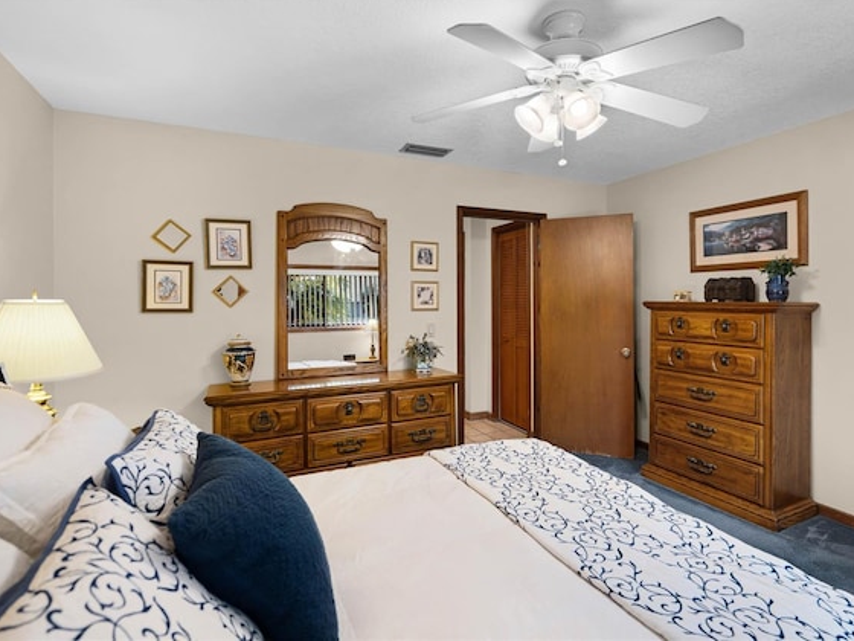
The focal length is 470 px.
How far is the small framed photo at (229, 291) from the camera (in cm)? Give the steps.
Endpoints: (219, 301), (240, 282)
Physical span ≈ 19.2 cm
Apparent span = √((240 − 219)² + (301 − 282)²) = 28 px
Depth = focal length × physical span ÷ apparent span = 470 × 19.2 ÷ 28 = 322.3 cm
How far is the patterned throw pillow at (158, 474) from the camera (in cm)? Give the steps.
Endpoints: (187, 419), (128, 503)
Physical span ≈ 24.0 cm
Apparent span = √((187 − 128)² + (503 − 419)²) = 103 px
Depth = focal length × physical span ÷ apparent span = 470 × 24.0 ÷ 103 = 109.5 cm
